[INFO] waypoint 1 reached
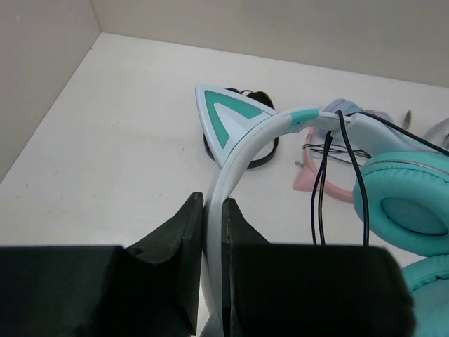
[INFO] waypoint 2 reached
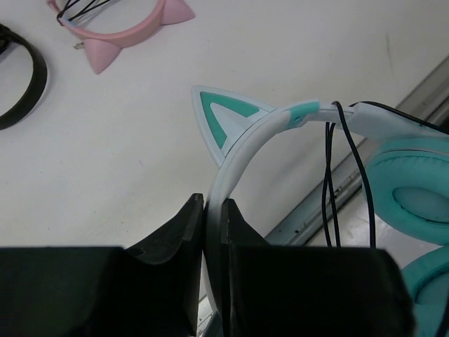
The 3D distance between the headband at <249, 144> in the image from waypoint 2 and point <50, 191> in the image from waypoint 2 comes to 33.4 cm.
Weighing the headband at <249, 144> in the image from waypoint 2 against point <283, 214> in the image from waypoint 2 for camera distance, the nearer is the headband at <249, 144> in the image from waypoint 2.
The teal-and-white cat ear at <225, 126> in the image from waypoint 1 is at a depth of 15.4 cm.
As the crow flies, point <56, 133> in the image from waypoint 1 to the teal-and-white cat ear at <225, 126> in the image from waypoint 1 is 52.6 cm.
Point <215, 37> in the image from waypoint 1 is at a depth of 67.8 cm.
